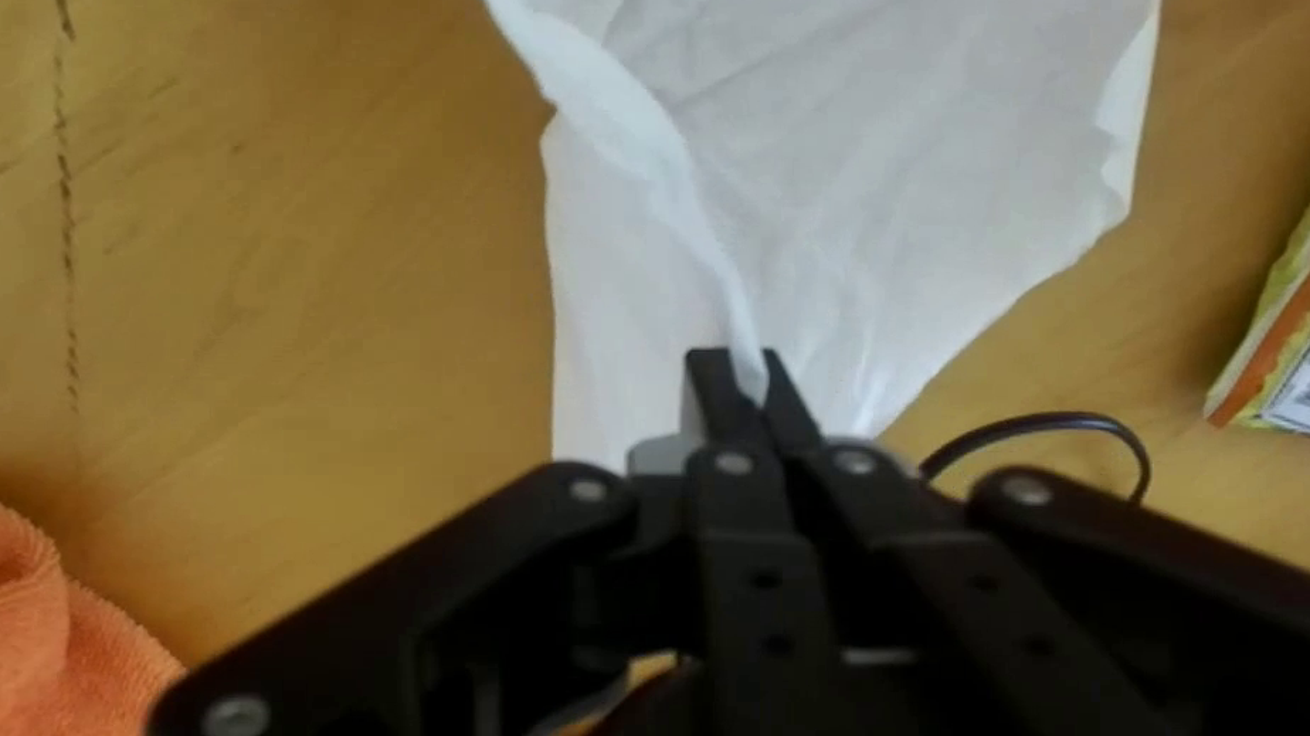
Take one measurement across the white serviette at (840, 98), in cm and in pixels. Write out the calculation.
Real span: about 14.6 cm
Edge pixels: (545, 132), (1151, 63)
Span in the image = sqrt((1151 - 545)^2 + (132 - 63)^2) = 610 px
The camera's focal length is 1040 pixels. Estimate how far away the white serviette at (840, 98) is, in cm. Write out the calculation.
Depth = focal length * real span / span in the image = 1040 * 14.6 / 610 = 24.9 cm
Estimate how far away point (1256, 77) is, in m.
0.264
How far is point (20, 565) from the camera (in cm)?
23.0
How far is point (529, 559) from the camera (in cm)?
10.6
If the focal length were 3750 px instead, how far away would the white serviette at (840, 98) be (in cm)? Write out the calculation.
Depth = focal length * real span / span in the image = 3750 * 14.6 / 610 = 89.8 cm
